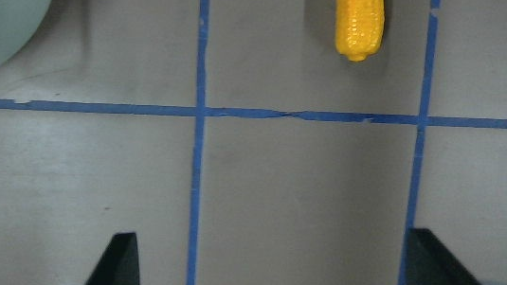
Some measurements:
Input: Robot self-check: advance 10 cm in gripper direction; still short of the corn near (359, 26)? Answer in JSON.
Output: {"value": true}
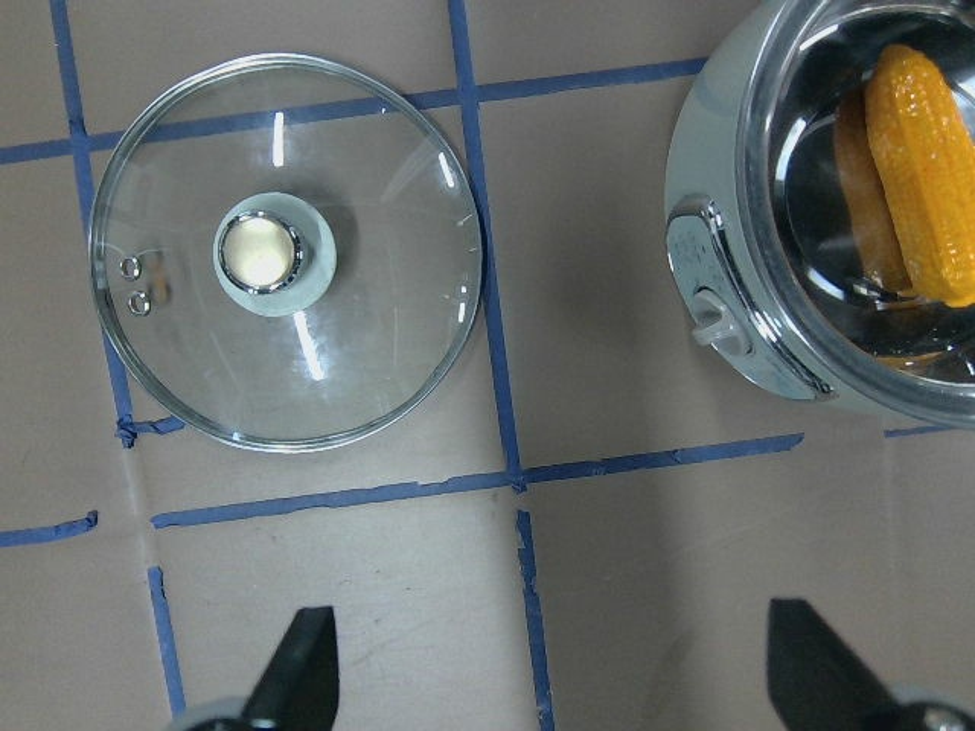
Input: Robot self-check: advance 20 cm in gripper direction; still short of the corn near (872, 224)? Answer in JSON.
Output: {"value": true}
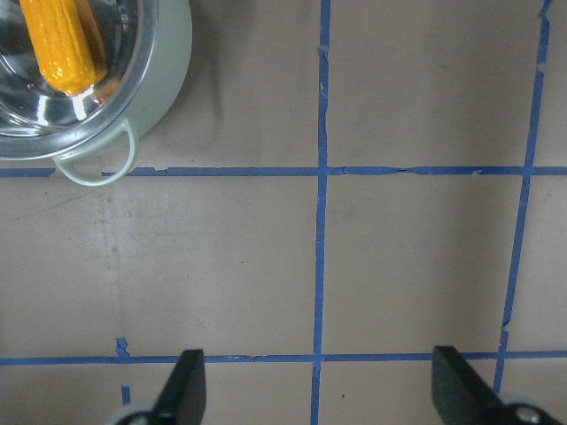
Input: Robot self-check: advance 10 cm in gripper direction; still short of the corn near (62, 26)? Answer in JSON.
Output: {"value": true}
